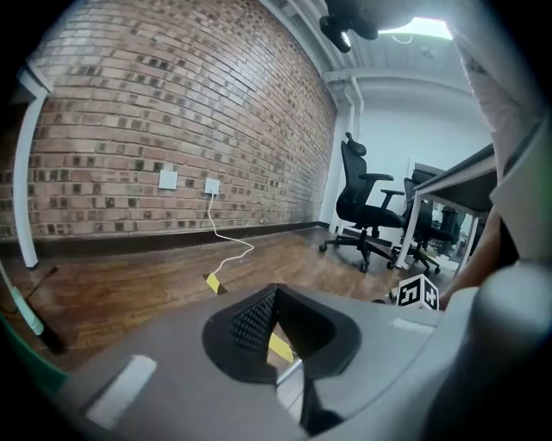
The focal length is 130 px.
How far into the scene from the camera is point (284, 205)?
1.377m

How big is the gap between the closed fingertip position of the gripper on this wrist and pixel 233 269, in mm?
564

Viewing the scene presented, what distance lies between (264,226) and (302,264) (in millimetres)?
548

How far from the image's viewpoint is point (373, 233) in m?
0.920

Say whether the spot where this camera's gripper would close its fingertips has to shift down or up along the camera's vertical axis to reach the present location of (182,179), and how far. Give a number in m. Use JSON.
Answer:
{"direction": "up", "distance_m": 0.266}

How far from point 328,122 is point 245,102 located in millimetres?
1688

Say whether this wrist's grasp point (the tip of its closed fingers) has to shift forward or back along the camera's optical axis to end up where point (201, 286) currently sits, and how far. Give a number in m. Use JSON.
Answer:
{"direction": "forward", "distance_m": 0.320}

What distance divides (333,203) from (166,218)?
7.562ft

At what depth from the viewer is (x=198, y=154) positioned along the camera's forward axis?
2.034 ft

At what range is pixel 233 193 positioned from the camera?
0.867 m

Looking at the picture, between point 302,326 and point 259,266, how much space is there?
0.632 meters

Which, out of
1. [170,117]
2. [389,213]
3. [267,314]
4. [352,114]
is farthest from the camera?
[352,114]

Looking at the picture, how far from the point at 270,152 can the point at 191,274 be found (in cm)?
102.7

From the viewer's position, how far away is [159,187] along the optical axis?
50.9 centimetres

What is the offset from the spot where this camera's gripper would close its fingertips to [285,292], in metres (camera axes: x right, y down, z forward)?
(0.000, 0.004, -0.016)

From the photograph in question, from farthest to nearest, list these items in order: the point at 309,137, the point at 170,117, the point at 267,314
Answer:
the point at 309,137 → the point at 170,117 → the point at 267,314

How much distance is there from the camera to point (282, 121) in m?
1.026

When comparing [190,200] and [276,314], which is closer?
[276,314]

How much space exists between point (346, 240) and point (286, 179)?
2.684 feet

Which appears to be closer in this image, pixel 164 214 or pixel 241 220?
pixel 164 214

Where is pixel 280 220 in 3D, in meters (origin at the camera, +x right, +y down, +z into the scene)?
(0.061, 0.007, 1.398)

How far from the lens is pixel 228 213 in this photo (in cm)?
87.9

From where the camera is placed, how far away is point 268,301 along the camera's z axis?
9.2cm

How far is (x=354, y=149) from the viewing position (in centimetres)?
111.3

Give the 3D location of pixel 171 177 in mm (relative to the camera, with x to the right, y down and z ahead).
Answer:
(-527, -212, 541)

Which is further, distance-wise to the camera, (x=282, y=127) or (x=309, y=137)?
(x=309, y=137)

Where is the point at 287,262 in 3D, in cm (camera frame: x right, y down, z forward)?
(7.8, 26.5, 77.6)
